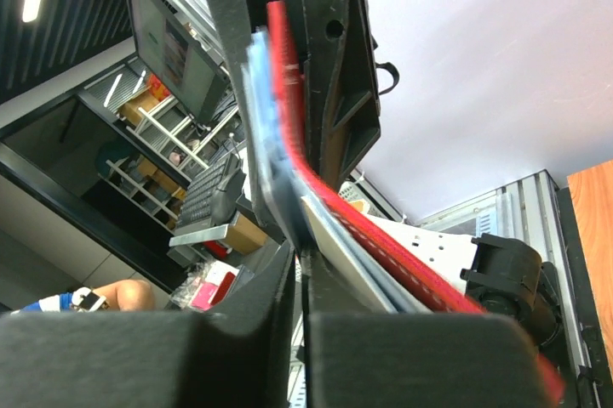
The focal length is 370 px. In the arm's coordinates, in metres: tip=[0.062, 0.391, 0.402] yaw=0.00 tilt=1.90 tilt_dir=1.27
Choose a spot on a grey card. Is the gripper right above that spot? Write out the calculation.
Grey card: pixel (272, 161)
Spot straight below the gripper: below the image
Offset right in the image ≈ 0.021 m
Offset up in the image ≈ -0.012 m, ignoring height (the point only appears above the landing spot because of the viewpoint)
Image right, in the arm's axes = (cos(yaw), sin(yaw)) = (cos(0.00), sin(0.00)) = (1.000, 0.000)
Image up, in the arm's axes = (-sin(yaw), cos(yaw)) = (0.000, 1.000)
Move = offset right * image right + offset up * image up = 0.021 * (1.000, 0.000) + (-0.012) * (0.000, 1.000) = (0.021, -0.012) m
Target = tip + move = (0.062, 0.391) + (0.021, -0.012) = (0.083, 0.379) m
Distance to move = sqrt(0.021^2 + (-0.012)^2) = 0.024 m
Lined up (within 0.02 m)? 0.024 >= 0.02, so no
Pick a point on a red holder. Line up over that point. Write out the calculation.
Red holder: pixel (367, 242)
Spot straight below the gripper: below the image
Offset right in the image ≈ 0.033 m
Offset up in the image ≈ -0.039 m, ignoring height (the point only appears above the landing spot because of the viewpoint)
Image right, in the arm's axes = (cos(yaw), sin(yaw)) = (cos(0.00), sin(0.00)) = (1.000, 0.000)
Image up, in the arm's axes = (-sin(yaw), cos(yaw)) = (0.000, 1.000)
Move = offset right * image right + offset up * image up = 0.033 * (1.000, 0.000) + (-0.039) * (0.000, 1.000) = (0.033, -0.039) m
Target = tip + move = (0.062, 0.391) + (0.033, -0.039) = (0.095, 0.352) m
Distance to move = sqrt(0.033^2 + (-0.039)^2) = 0.051 m
Already lined up (within 0.02 m)? 0.051 >= 0.02, so no
